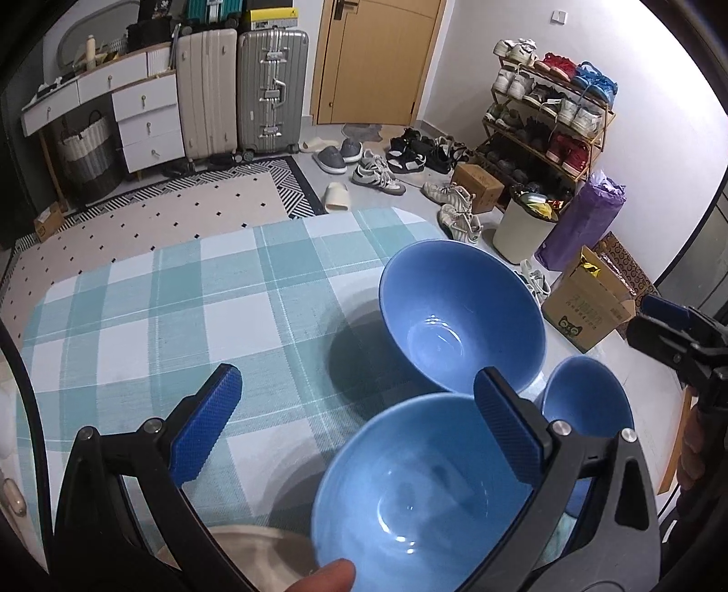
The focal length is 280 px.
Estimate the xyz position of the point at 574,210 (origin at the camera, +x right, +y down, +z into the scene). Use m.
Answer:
(1.016, -0.341, 0.975)

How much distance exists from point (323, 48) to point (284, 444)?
6.848ft

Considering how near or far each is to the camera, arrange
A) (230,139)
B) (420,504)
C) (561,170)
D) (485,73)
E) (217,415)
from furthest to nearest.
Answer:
(485,73)
(230,139)
(561,170)
(420,504)
(217,415)

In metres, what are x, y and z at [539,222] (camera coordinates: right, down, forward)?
(0.748, -0.253, 0.947)

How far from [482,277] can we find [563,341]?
3.192 feet

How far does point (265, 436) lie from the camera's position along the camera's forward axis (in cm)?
21.1

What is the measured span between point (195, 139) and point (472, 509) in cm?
163.9

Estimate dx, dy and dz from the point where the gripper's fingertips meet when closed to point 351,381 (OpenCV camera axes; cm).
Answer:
(-0.4, 5.9, 12.8)

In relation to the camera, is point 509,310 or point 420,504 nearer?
point 420,504

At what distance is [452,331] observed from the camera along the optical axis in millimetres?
302

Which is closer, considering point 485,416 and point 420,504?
point 485,416

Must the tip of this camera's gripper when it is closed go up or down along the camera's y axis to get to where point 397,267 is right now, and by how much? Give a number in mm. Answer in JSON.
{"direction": "up", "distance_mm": 49}

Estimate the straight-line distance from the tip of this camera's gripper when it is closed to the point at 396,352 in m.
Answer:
0.075

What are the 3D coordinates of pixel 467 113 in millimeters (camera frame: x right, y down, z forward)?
(832, -1277, 1693)

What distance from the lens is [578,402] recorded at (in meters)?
0.224

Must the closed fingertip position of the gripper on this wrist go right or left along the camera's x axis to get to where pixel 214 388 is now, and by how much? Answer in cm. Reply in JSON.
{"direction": "left", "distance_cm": 5.0}

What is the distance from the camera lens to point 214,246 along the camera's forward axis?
34.2 cm

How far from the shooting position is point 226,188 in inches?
45.93

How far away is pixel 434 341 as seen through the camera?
0.290m

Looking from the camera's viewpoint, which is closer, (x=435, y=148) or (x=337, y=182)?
(x=337, y=182)

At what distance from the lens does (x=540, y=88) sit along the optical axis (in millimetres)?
943

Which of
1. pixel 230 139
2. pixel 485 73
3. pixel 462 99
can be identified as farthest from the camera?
pixel 462 99

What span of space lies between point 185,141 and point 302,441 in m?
1.501

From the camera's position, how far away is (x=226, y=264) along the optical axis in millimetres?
325

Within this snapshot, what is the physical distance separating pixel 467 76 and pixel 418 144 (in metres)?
0.809

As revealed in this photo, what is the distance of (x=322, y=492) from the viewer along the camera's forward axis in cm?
12.2

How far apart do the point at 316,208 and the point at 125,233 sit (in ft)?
2.887
